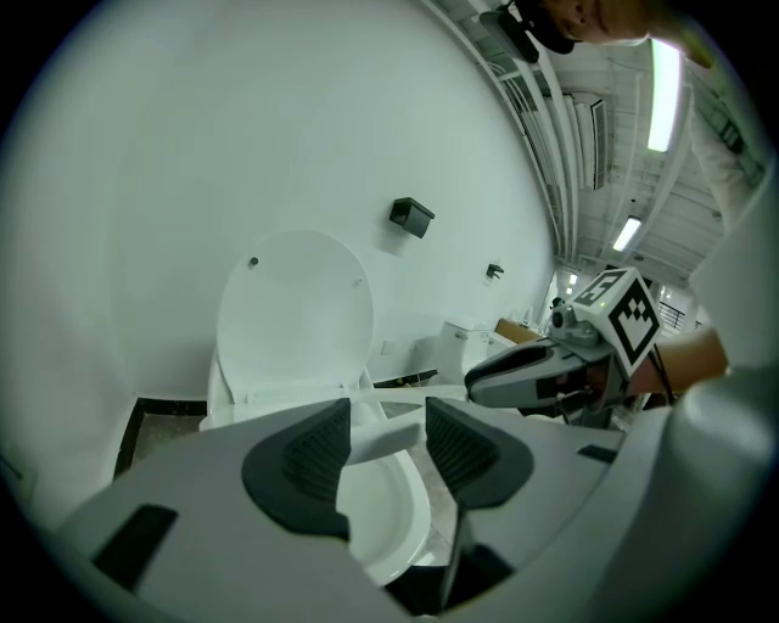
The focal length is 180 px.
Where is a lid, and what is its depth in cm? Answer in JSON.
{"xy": [296, 310], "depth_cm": 39.0}
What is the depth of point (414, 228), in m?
0.755
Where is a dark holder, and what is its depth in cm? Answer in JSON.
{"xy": [409, 214], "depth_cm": 70.9}
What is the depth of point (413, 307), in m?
1.073
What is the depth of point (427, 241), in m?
0.953
